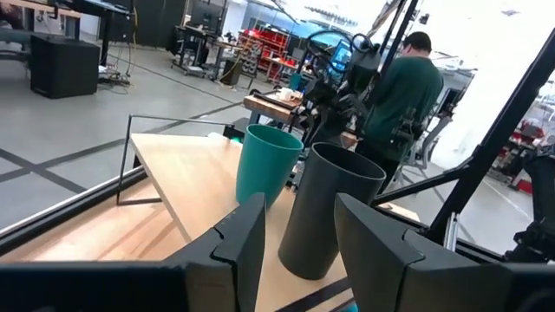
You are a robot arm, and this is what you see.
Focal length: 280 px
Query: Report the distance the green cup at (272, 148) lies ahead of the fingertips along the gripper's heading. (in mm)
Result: 221 mm.
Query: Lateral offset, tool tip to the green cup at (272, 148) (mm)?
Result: Left by 19 mm.
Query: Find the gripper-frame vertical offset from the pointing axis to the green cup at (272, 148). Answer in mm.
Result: Down by 48 mm.
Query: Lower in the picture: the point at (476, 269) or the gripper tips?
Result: The point at (476, 269).
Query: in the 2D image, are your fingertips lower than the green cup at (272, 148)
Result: Yes.
